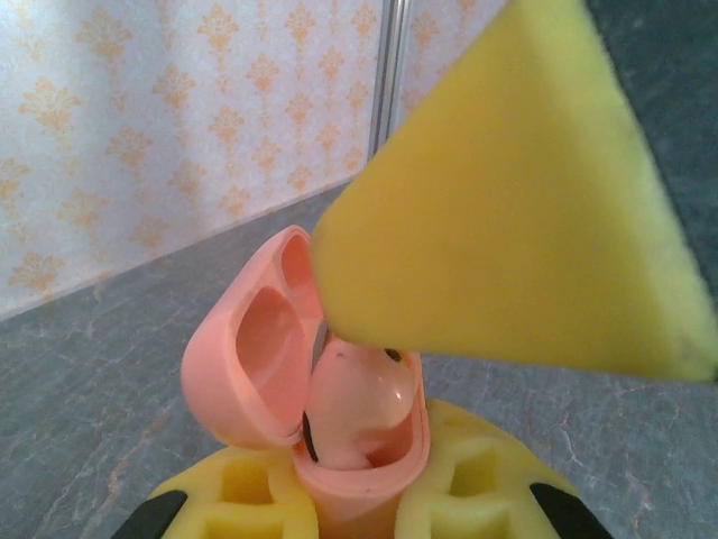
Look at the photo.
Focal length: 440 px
Q: Can you measure the earbud at (359, 392) to pixel (72, 409)?
[A] 15.5 cm
[B] 46.6 cm
[C] 26.9 cm
A: [B]
Q: If I'm looking through this camera, how far away is pixel (183, 422)?
[A] 85.5 cm
[B] 42.3 cm
[C] 173.0 cm
[D] 350.0 cm
A: [B]
Q: In terms of distance to the camera, which is greater: pixel (152, 229) or pixel (502, 469)?
[A] pixel (152, 229)
[B] pixel (502, 469)
A: [A]
Q: What's the spatial distance between pixel (143, 482) and pixel (470, 78)?
[A] 20.2 cm
[B] 29.6 cm
[C] 43.3 cm
A: [C]
Q: how far pixel (152, 229) from pixel (502, 469)
[A] 34.3 cm
[B] 64.2 cm
A: [B]
Q: How far does pixel (183, 422) sit from pixel (555, 328)?
[A] 45.0 cm
[B] 25.0 cm
[C] 13.8 cm
A: [A]
Q: Please tell me the depth of the earbud at (359, 392) as seen from the camera.
[A] 4.1 cm
[B] 10.6 cm
[C] 6.6 cm
[D] 16.9 cm
A: [C]
Q: At what distance from the camera does pixel (470, 78) appear?
[A] 4.0 cm
[B] 2.2 cm
[C] 13.8 cm
[D] 7.5 cm
A: [A]
